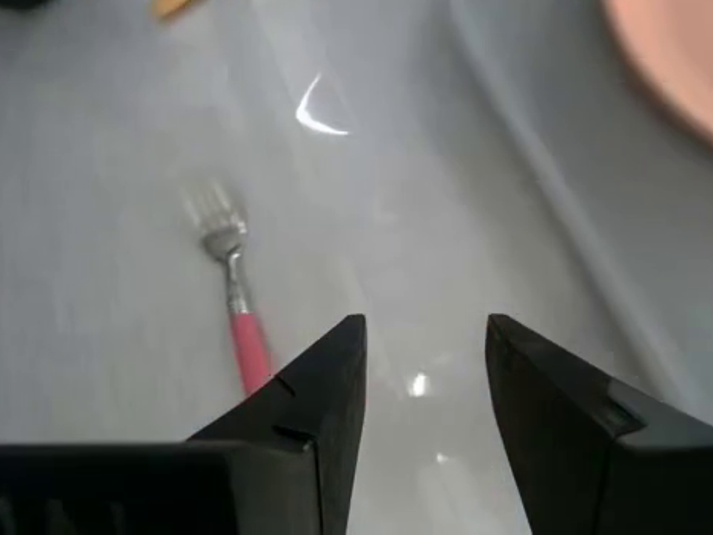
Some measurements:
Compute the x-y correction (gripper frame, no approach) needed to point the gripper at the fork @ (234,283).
Left by 9.7 centimeters, down by 5.4 centimeters
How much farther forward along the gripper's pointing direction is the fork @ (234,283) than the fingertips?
15.5 centimeters
